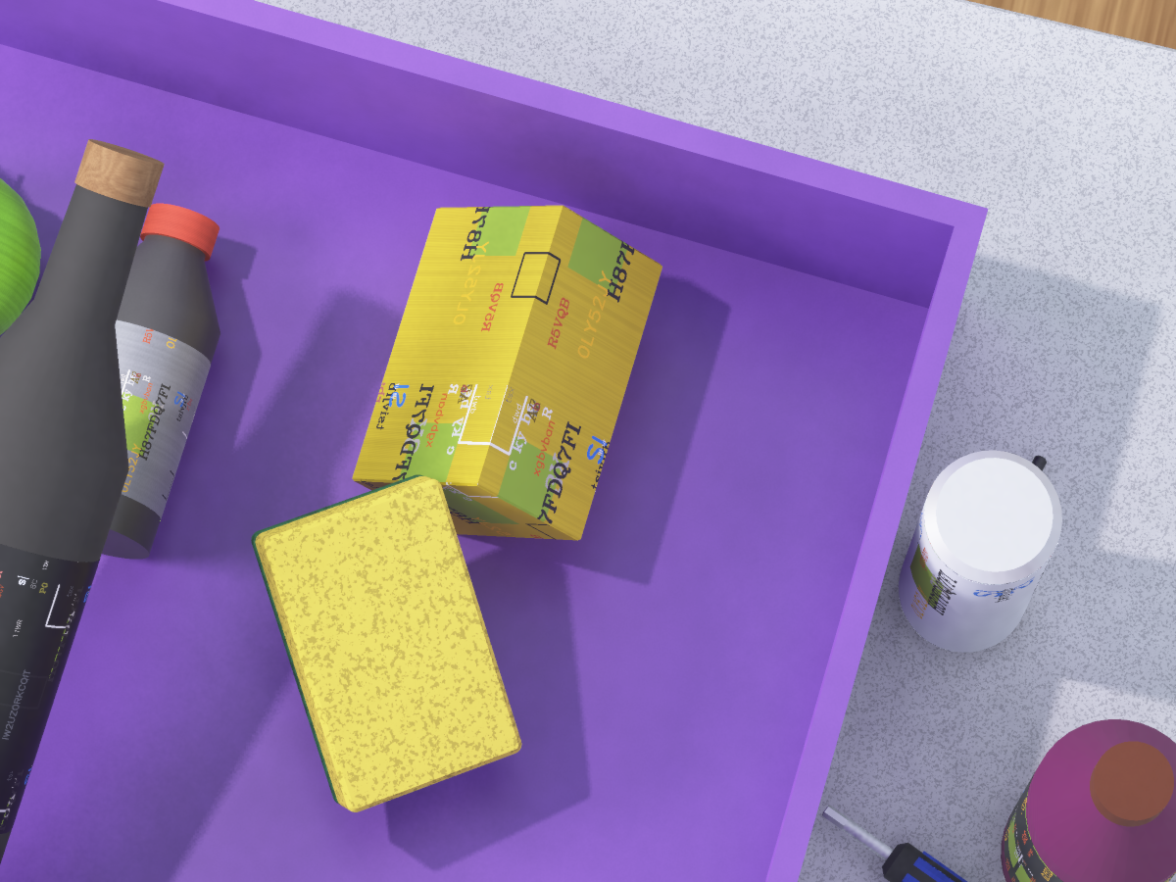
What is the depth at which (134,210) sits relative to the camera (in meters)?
1.859

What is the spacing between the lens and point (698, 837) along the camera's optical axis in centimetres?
199.4

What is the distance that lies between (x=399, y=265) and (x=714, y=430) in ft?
0.487

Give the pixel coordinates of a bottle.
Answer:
(1097, 809)

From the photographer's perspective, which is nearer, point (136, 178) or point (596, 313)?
point (136, 178)

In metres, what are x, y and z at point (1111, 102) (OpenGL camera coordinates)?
(0.220, 0.142, -2.079)

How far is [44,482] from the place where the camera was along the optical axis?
1844 millimetres

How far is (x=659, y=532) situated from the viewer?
2.026 metres

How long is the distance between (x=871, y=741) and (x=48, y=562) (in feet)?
1.188

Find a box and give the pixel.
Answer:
(511, 367)

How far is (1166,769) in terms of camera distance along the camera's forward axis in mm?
1841

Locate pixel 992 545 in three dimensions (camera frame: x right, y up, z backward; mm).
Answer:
(155, -40, -1892)

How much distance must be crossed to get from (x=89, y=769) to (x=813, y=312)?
353 millimetres

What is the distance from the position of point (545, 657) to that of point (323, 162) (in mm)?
230

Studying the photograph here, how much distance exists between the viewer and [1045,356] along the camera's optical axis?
205.1 cm

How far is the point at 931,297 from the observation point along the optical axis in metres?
2.036

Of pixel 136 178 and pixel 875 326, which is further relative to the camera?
pixel 875 326

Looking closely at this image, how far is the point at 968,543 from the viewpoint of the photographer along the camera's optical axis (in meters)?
1.892
